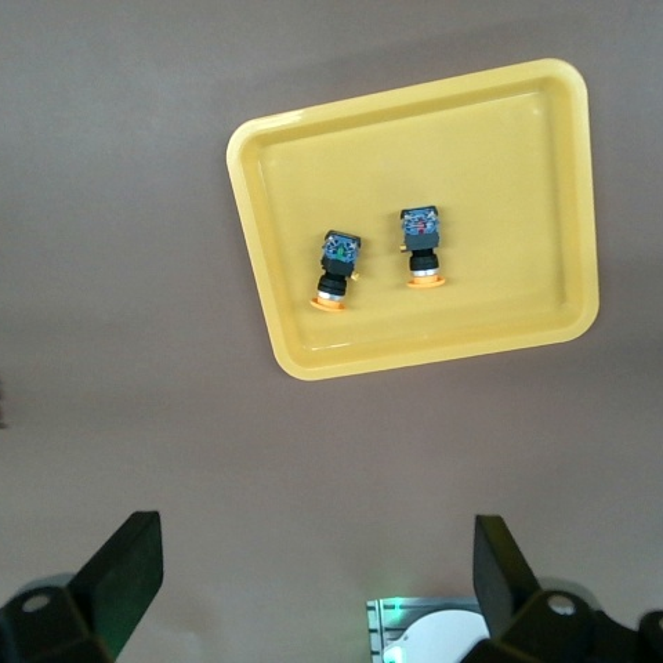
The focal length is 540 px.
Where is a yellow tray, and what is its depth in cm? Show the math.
Location: (486, 145)
Endpoints: (251, 260), (591, 192)
Size in the image = √((591 − 251)² + (260 − 192)²) = 347 px
Physical size ≈ 33.4 cm
Depth = focal length × physical size / size in the image = 540 × 33.4 / 347 = 52.0 cm
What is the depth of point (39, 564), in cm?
71.0
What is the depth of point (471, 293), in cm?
56.1
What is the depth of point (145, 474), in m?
0.655
